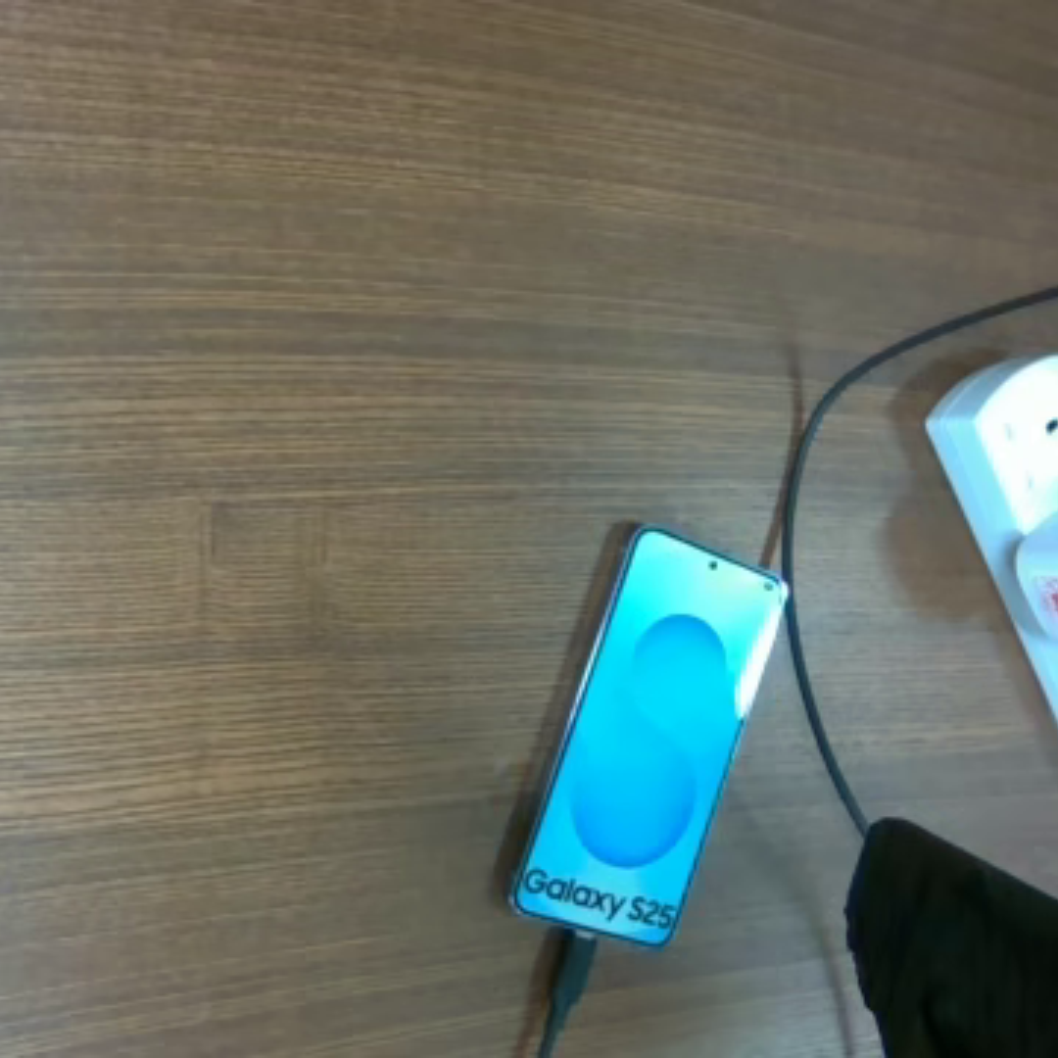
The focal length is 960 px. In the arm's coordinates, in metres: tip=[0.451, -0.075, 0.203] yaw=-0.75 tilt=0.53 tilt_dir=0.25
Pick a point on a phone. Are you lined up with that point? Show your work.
Phone: at (689, 618)
Where the gripper would land: (191, 626)
Gap right in the image ≈ 0.179 m
Gap up in the image ≈ -0.001 m
Image right, in the arm's axes = (cos(yaw), sin(yaw)) = (cos(-0.75), sin(-0.75)) = (0.732, -0.682)
Image up, in the arm's axes = (-sin(yaw), cos(yaw)) = (0.682, 0.732)
Move = gap right × image right + gap up × image up = 0.179 × (0.732, -0.682) + (-0.001) × (0.682, 0.732) = (0.130, -0.123) m
Goal = tip + move = (0.451, -0.075) + (0.130, -0.123) = (0.581, -0.198) m
Length of the move = √(0.130² + (-0.123)²) = 0.179 m
Lined up (within 0.02 m)? 0.179 ≥ 0.02, so no
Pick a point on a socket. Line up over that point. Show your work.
Socket: at (1018, 436)
Where the gripper would land: (191, 626)
Gap right in the image ≈ 0.317 m
Gap up in the image ≈ 0.070 m
Image right, in the arm's axes = (cos(yaw), sin(yaw)) = (cos(-0.75), sin(-0.75)) = (0.732, -0.682)
Image up, in the arm's axes = (-sin(yaw), cos(yaw)) = (0.682, 0.732)
Move = gap right × image right + gap up × image up = 0.317 × (0.732, -0.682) + 0.070 × (0.682, 0.732) = (0.280, -0.165) m
Goal = tip + move = (0.451, -0.075) + (0.280, -0.165) = (0.731, -0.240) m
Length of the move = √(0.280² + (-0.165)²) = 0.325 m
Lined up before moving (within 0.02 m)? 0.325 ≥ 0.02, so no
